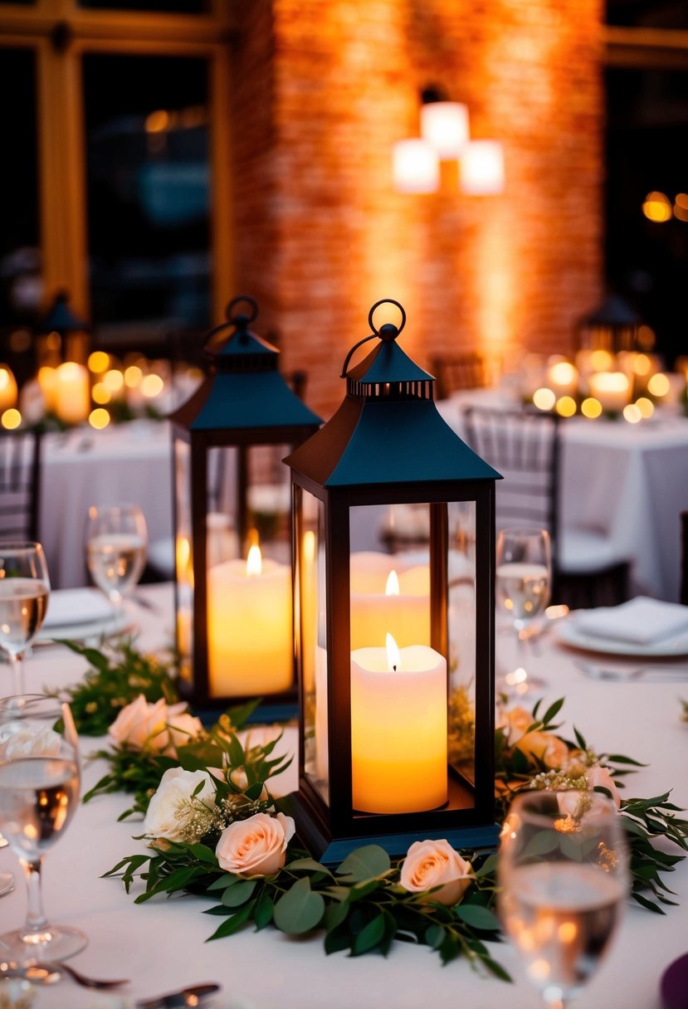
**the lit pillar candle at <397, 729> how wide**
0.08 m

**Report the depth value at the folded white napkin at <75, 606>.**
2.38 m

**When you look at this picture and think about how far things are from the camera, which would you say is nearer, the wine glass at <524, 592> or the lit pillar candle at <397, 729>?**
the lit pillar candle

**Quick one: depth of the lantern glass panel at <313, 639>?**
1.67 m

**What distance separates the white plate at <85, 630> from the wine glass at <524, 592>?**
0.57 m

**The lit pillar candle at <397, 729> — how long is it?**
0.15 m

